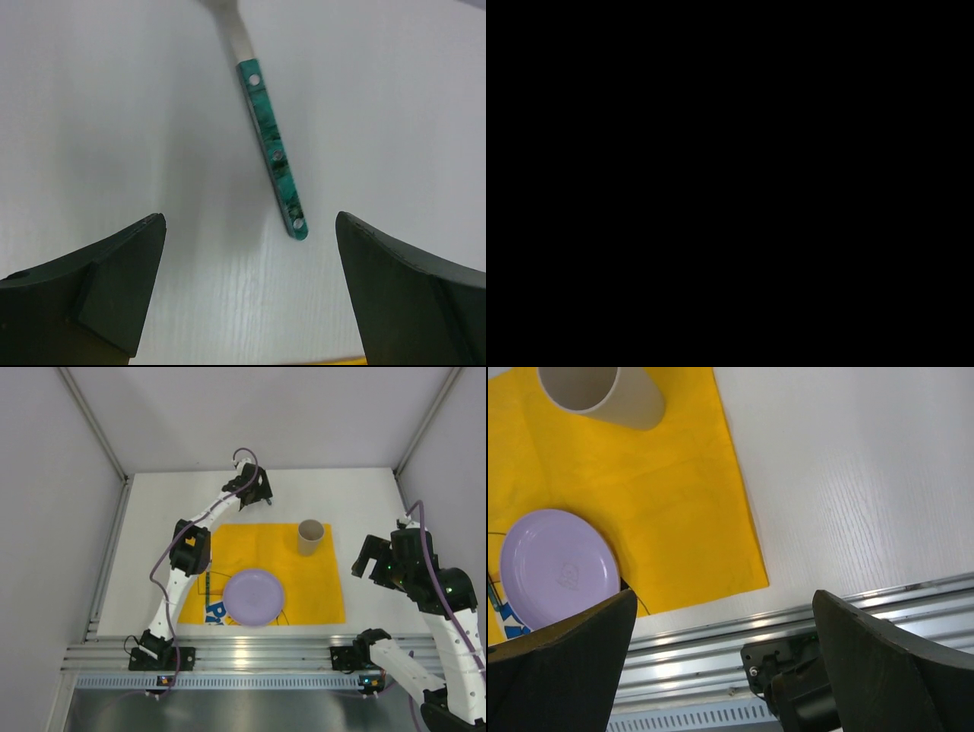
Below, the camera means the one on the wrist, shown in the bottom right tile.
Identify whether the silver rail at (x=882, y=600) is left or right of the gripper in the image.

right

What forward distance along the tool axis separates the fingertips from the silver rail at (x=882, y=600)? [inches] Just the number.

4.4

